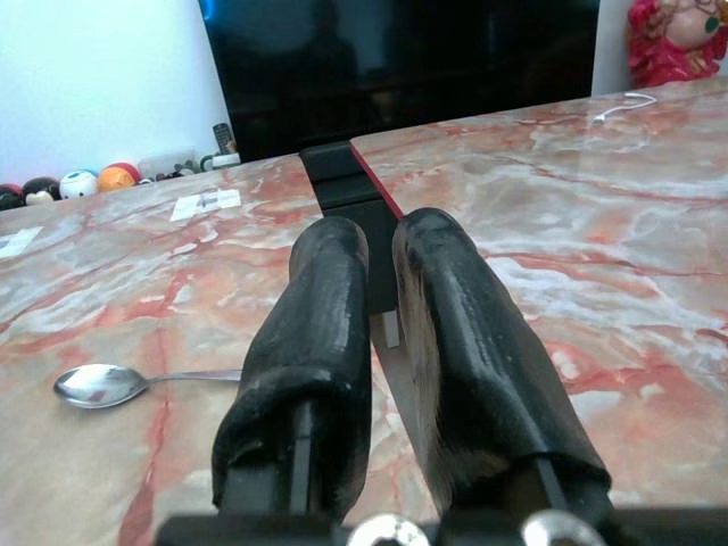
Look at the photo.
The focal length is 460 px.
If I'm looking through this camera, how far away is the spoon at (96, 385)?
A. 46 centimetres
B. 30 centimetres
B

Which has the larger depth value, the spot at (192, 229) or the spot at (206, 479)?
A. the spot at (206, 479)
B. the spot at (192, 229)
B

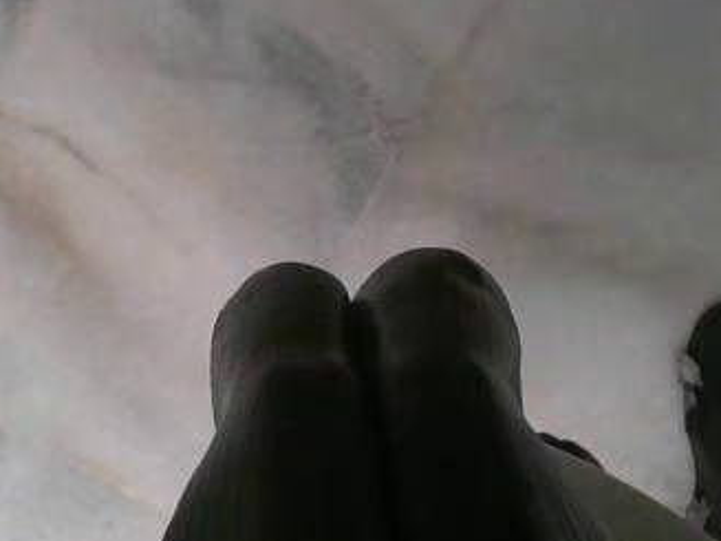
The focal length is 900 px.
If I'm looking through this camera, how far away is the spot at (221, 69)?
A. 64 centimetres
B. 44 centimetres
A

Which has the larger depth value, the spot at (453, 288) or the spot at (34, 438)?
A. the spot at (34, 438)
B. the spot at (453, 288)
A

